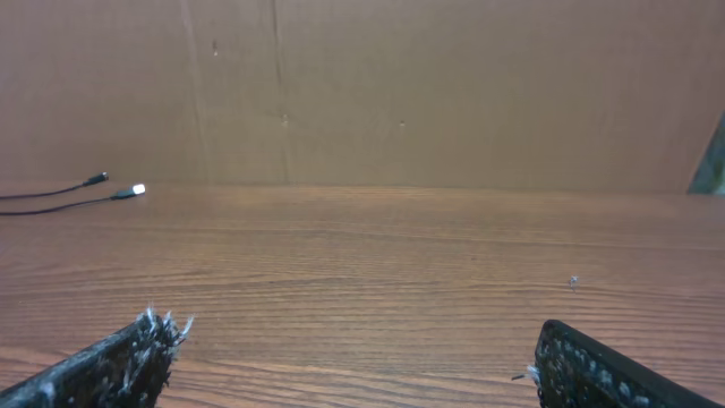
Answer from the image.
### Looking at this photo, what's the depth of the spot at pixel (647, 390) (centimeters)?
It's about 6.0 centimeters away.

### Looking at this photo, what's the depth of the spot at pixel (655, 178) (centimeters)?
It's about 59.5 centimeters away.

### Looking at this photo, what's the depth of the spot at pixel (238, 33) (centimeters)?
It's about 55.3 centimeters away.

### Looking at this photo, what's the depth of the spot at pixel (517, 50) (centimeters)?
It's about 53.3 centimeters away.

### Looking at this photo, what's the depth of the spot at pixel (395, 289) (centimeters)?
It's about 39.0 centimeters away.

